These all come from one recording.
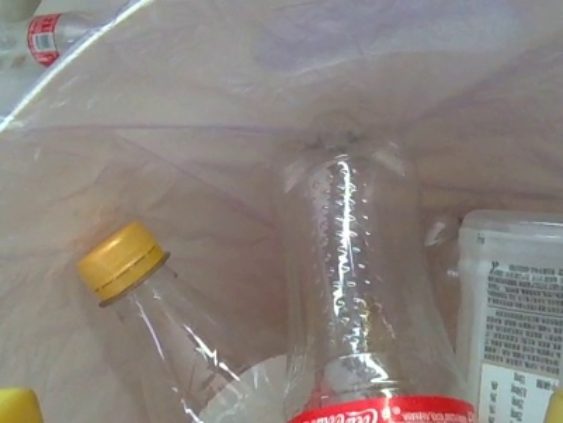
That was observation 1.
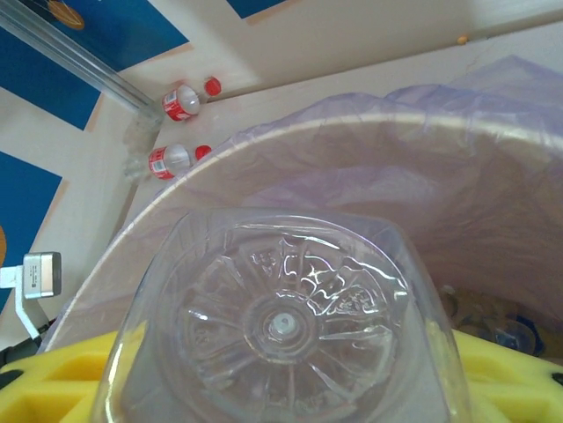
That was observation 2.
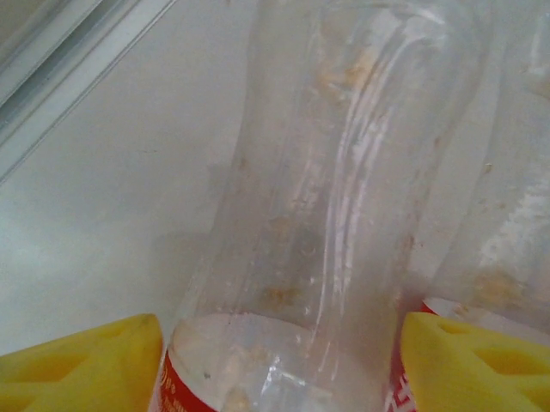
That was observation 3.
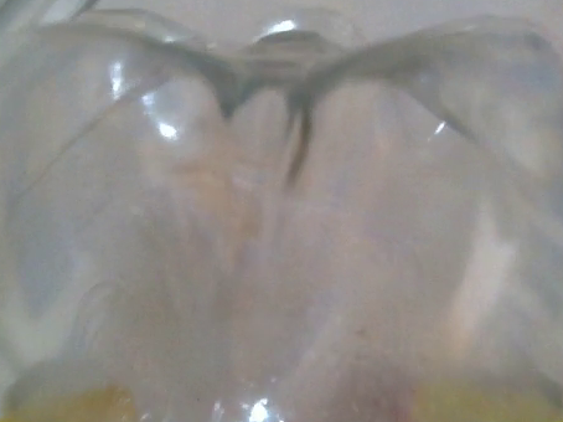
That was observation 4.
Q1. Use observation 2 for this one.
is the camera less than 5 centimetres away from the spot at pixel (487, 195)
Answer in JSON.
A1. {"answer": false}

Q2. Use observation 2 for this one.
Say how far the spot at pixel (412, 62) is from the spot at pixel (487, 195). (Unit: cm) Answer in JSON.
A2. {"answer_cm": 43.7}

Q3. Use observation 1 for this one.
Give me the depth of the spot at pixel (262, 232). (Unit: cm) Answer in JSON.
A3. {"answer_cm": 27.8}

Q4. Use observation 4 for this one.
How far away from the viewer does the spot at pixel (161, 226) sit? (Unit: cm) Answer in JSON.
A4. {"answer_cm": 16.0}

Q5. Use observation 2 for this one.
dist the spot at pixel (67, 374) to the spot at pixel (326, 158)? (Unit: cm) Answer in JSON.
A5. {"answer_cm": 9.5}

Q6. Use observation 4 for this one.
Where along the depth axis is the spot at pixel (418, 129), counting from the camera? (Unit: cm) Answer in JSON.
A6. {"answer_cm": 18.0}

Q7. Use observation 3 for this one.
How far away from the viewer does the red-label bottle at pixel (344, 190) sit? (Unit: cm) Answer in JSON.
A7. {"answer_cm": 11.8}

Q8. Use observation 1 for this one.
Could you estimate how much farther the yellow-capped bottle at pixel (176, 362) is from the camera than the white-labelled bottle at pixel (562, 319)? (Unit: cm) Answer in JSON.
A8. {"answer_cm": 4.4}

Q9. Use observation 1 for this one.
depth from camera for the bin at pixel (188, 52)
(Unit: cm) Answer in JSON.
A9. {"answer_cm": 19.2}

